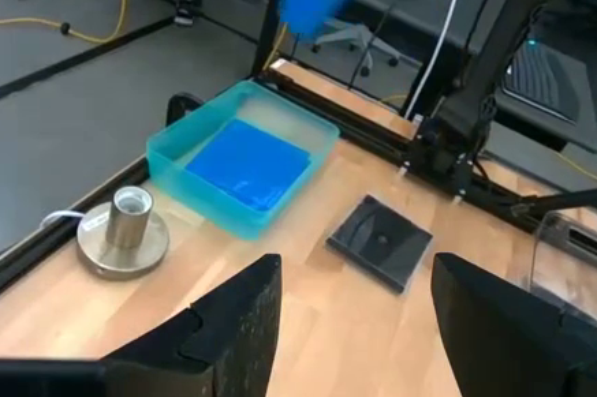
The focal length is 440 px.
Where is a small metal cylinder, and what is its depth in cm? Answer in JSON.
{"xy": [133, 199], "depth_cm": 46.6}
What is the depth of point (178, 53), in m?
2.48
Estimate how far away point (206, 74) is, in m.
2.42
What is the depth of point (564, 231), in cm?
70.7
